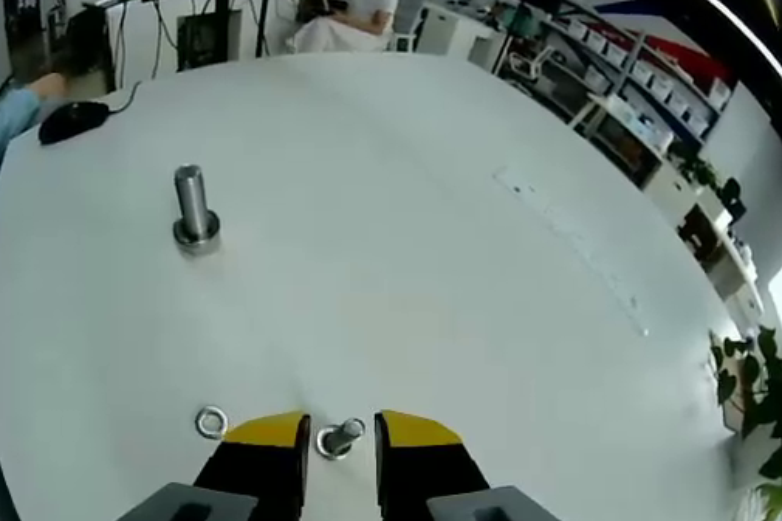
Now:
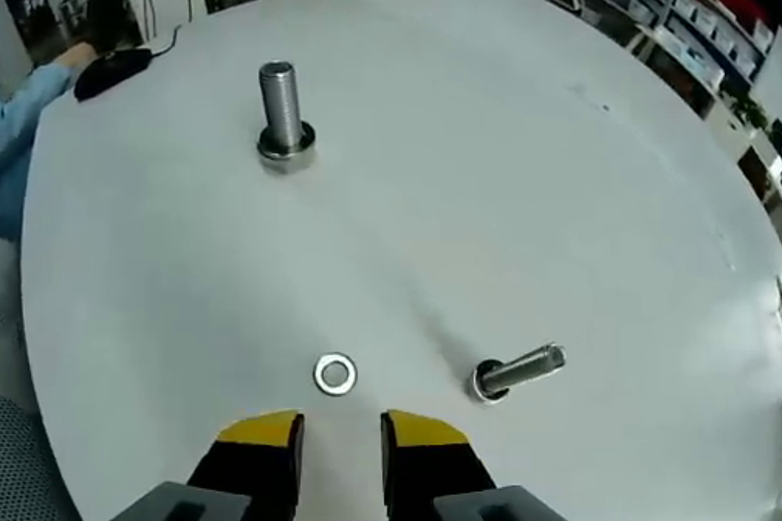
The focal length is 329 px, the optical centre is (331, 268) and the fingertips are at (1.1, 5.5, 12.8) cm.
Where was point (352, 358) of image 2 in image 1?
[226, 412]
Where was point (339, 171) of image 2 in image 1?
[243, 257]
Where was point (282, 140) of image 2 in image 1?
[192, 229]
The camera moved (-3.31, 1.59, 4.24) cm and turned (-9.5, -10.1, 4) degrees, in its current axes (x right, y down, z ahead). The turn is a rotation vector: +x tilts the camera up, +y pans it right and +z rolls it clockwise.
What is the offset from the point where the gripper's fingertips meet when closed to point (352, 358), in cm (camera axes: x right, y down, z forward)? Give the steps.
Same point in image 1: (226, 412)
Lens distortion: too large to triangulate
Depth ≈ 14.4 cm
Right of the camera ≈ 1.0 cm
Down from the camera ≈ 4.1 cm
From the fingertips = (right, down, depth) - fingertips = (1.0, 4.1, 14.4) - (1.1, 5.5, 12.8) = (-0.1, -1.4, 1.6) cm
Between the fingers? no
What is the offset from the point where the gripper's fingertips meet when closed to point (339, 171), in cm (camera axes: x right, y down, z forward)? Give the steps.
Same point in image 1: (243, 257)
Lens distortion: too large to triangulate
Depth ≈ 19.6 cm
Right of the camera ≈ 0.5 cm
Down from the camera ≈ -6.0 cm
From the fingertips = (right, down, depth) - fingertips = (0.5, -6.0, 19.6) - (1.1, 5.5, 12.8) = (-0.6, -11.5, 6.8) cm
Between the fingers? no
